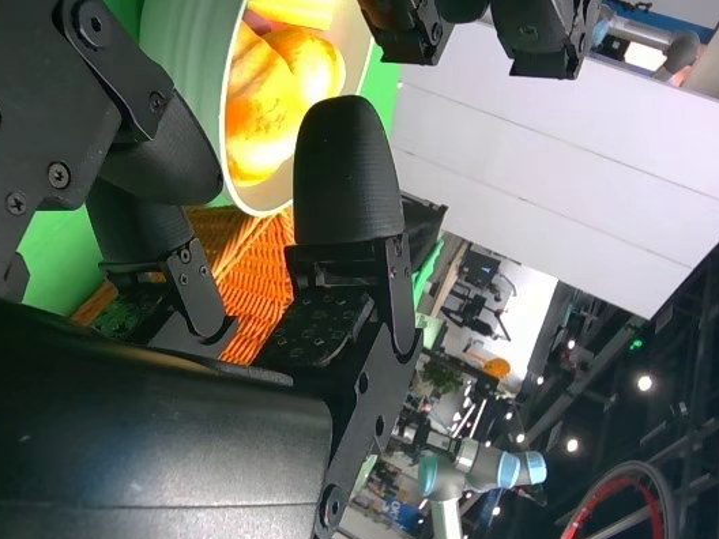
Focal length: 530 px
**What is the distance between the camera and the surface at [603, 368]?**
5.77 m

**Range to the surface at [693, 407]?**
4.37 m

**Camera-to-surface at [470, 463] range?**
1.19 m

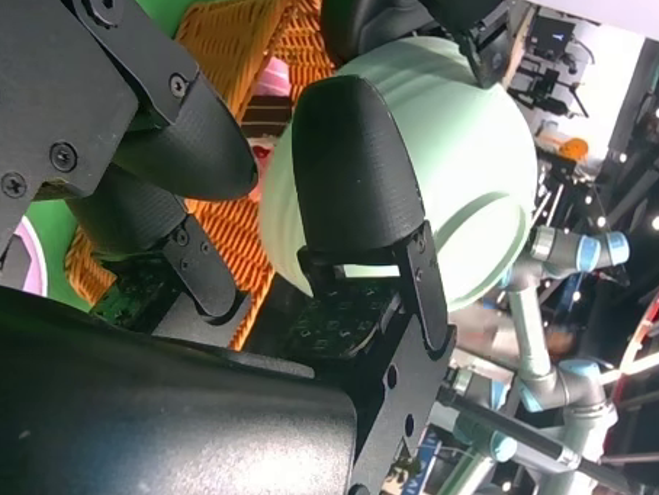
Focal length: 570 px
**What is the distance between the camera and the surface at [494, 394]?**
1.42 m

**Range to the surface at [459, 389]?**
1.44 m

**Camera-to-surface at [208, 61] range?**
0.39 m

